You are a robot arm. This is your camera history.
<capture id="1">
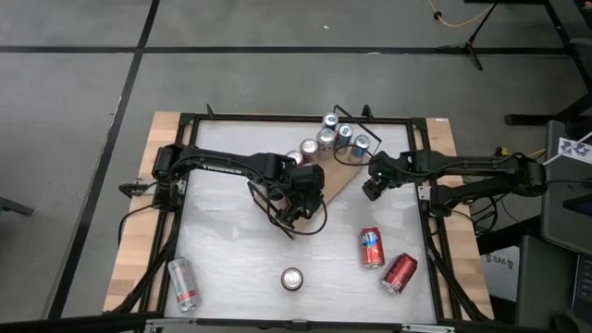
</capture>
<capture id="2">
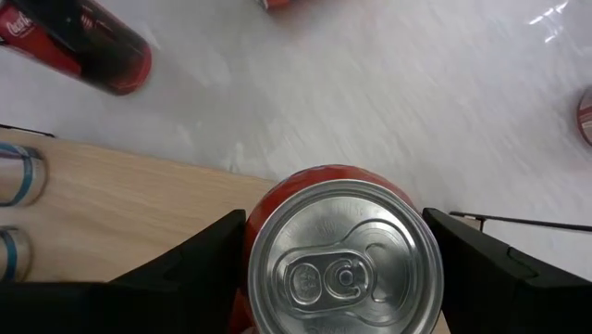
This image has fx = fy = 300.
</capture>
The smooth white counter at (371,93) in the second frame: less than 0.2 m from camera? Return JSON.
{"result": false}
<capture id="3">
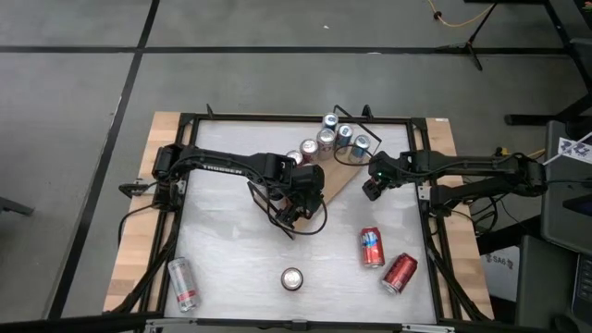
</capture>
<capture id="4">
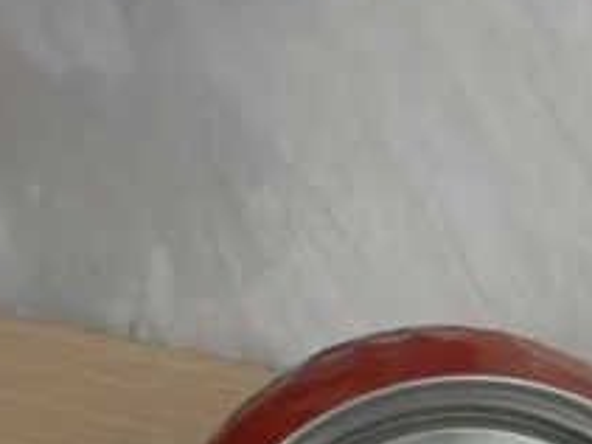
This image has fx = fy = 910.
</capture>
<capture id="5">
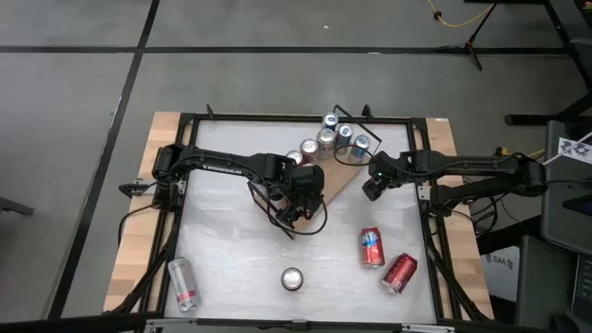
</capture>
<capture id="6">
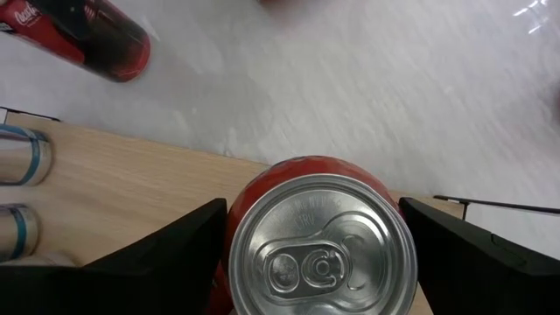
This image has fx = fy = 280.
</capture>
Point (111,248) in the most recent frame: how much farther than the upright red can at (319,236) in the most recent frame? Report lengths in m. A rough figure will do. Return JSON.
{"result_m": 0.15}
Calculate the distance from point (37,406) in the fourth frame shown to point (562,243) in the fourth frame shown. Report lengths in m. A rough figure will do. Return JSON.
{"result_m": 0.14}
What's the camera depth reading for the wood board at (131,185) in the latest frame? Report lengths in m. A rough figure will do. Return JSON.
{"result_m": 0.24}
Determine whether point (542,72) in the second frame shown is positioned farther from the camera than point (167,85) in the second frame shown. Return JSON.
{"result": false}
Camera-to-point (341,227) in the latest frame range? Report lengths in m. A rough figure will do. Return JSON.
{"result_m": 0.08}
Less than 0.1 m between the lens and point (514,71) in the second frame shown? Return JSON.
{"result": false}
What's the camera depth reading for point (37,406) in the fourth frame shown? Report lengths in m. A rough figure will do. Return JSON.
{"result_m": 0.22}
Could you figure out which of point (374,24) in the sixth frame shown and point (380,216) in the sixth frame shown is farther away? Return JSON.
{"result": "point (374,24) in the sixth frame shown"}
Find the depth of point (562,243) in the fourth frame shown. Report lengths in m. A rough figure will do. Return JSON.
{"result_m": 0.24}
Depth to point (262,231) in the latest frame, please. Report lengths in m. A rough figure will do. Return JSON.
{"result_m": 0.08}
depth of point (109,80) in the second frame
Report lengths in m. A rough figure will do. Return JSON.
{"result_m": 0.26}
